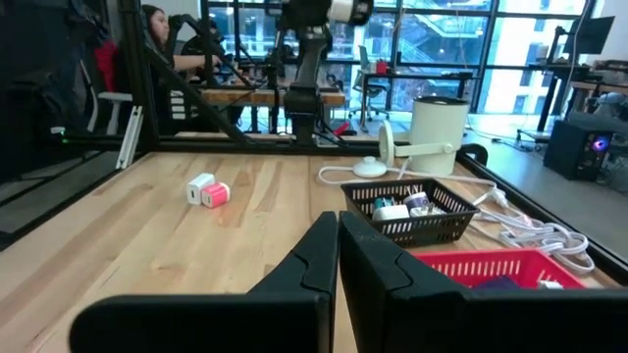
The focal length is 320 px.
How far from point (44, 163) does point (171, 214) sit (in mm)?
2956

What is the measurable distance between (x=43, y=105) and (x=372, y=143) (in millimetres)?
774

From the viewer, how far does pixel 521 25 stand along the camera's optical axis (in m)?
4.135

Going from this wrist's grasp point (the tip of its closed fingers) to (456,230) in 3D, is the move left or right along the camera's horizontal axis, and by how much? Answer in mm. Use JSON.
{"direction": "right", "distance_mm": 181}

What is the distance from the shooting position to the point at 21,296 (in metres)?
0.315

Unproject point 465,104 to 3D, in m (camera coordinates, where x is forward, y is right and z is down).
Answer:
(0.620, 0.298, -0.135)

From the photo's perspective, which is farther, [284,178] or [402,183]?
[284,178]

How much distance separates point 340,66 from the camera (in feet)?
14.099

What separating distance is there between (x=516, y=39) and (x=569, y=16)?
0.673 meters

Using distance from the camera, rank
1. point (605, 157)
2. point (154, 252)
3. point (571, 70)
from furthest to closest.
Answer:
1. point (571, 70)
2. point (605, 157)
3. point (154, 252)

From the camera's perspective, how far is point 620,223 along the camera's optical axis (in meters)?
2.118

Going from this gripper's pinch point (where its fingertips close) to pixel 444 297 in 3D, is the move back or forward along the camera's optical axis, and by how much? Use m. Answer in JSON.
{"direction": "back", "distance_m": 0.070}

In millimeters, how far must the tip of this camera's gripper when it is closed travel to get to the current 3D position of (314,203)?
420

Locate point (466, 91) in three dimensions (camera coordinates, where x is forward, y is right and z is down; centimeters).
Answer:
(444.8, 215.6, -114.5)

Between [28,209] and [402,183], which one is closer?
[402,183]

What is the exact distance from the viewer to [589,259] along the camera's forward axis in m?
0.371

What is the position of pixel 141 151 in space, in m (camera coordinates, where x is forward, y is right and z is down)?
(0.733, -0.394, -0.050)

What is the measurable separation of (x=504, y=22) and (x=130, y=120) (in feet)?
16.010

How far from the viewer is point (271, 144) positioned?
757 mm

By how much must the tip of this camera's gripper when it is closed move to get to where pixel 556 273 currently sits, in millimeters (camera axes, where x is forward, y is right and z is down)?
(183, 216, 74)

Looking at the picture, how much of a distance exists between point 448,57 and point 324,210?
4.534 m

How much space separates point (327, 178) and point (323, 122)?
189 millimetres

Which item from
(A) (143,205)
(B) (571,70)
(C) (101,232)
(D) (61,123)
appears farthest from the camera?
(B) (571,70)

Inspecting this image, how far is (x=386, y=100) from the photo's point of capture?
4.331 m

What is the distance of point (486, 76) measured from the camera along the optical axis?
4.362 m

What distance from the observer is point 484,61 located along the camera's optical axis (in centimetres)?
429.4

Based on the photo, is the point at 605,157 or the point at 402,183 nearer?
the point at 402,183
